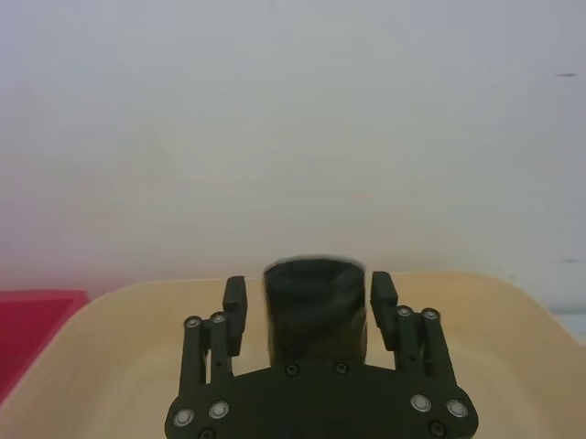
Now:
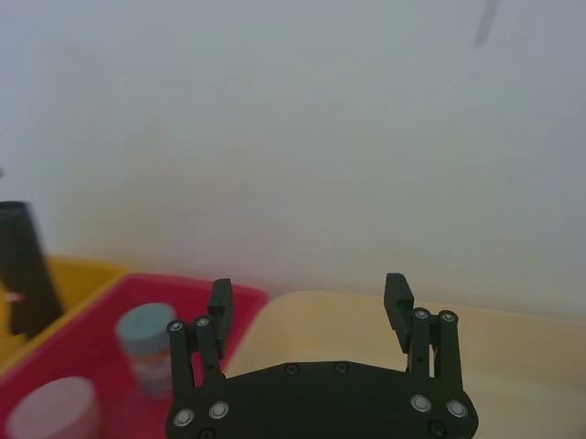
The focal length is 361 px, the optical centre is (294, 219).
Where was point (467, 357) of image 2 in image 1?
hidden
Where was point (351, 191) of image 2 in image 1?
[166, 152]
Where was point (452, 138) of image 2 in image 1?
[268, 77]
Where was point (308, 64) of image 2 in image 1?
out of view
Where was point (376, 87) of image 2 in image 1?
[166, 15]
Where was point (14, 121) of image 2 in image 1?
out of view
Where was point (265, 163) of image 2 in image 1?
[49, 125]
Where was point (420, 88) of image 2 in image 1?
[219, 14]
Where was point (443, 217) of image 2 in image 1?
[276, 171]
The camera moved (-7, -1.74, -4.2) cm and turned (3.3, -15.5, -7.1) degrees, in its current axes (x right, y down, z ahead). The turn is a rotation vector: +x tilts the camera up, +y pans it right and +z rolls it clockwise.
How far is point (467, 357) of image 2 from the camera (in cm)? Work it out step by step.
Same point in image 1: hidden, so can't triangulate
Depth ~ 34.4 cm
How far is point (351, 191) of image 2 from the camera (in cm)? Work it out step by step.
Same point in image 1: (166, 152)
Lens distortion: small
With the camera's turn undone = (166, 152) rotated by (-3.3, 15.5, 7.1) degrees = (276, 168)
Shift in x = 276 - 351 = -75 px
Pixels from centre = 276 - 294 = -18 px
Depth = (focal length * move right - pixels from centre * move ahead) / shift = (361 * (-7) - (-18) * (-4.2)) / (-75) = (-2527 - 75.6) / (-75) = -2602.6 / (-75) = 34.7 cm
